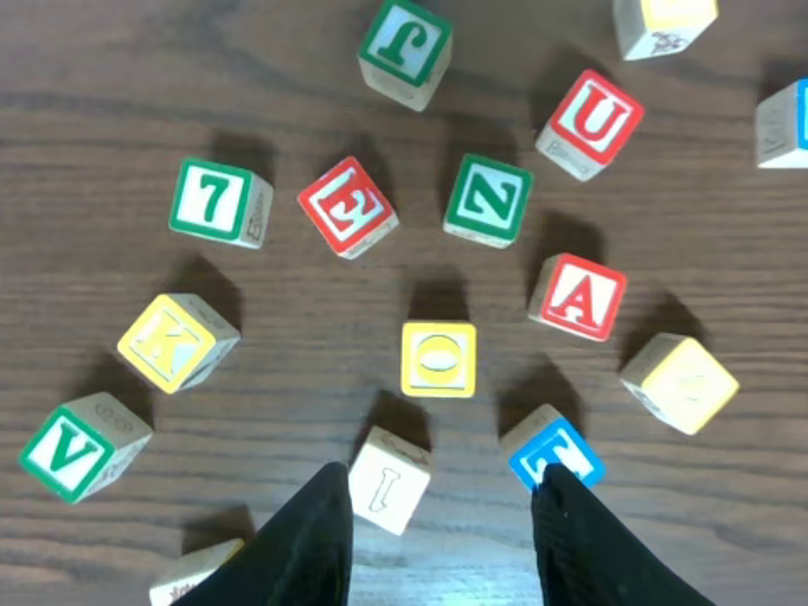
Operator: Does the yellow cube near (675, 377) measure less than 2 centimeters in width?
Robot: no
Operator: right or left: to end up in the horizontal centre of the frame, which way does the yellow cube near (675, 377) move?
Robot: left
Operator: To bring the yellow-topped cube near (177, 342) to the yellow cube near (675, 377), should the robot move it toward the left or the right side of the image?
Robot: right
